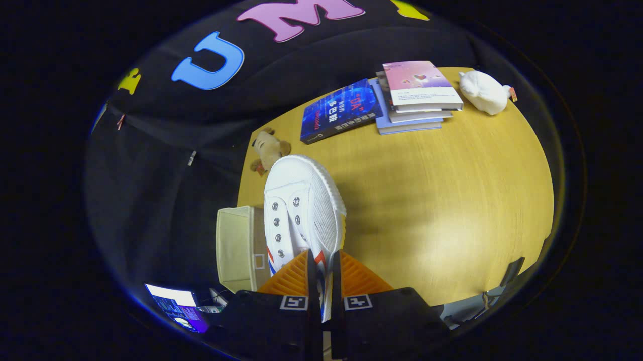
- What's the range from the camera to point (321, 217)?
- Point (321, 217) sits about 14.1 cm away.
- depth check: point (440, 124) beyond point (449, 264)? Reply YES or NO.
- YES
- Tell me how far it is between point (378, 109) and point (321, 217).
- It's about 34.4 cm.
- Where along the depth axis is point (378, 109), counting from the camera?
- Point (378, 109) sits about 34.4 cm away.
